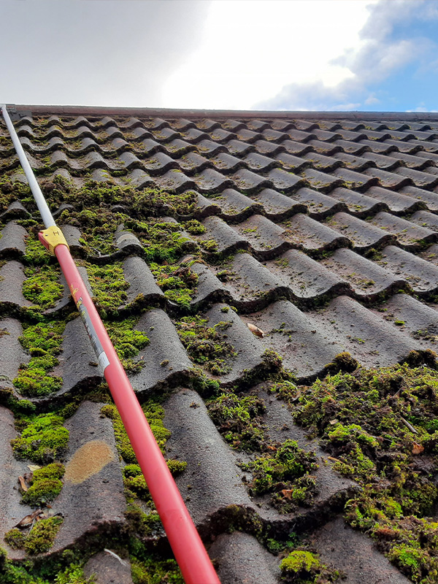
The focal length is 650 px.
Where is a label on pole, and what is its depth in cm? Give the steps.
Pixel: (93, 335)
Opposite edges: (79, 298), (106, 367)
Size in the image = sqrt((106 - 79)**2 + (367 - 298)**2) = 74 px
Physical size ~ 12.0 cm
Depth = focal length * physical size / size in the image = 650 * 12.0 / 74 = 105.4 cm
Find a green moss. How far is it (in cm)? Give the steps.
Pixel: (40, 358)
Opposite edges: (34, 396), (46, 323)
Size in the image = sqrt((46 - 34)**2 + (396 - 323)**2) = 74 px
Physical size ~ 12.7 cm
Depth = focal length * physical size / size in the image = 650 * 12.7 / 74 = 111.6 cm
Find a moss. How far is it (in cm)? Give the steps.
Pixel: (284, 476)
Opposite edges: (241, 463), (315, 486)
Size in the image = sqrt((315 - 241)**2 + (486 - 463)**2) = 77 px
Physical size ~ 11.2 cm
Depth = focal length * physical size / size in the image = 650 * 11.2 / 77 = 94.5 cm
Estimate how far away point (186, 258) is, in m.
1.497
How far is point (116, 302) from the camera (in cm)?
127.6
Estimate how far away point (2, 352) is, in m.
1.095
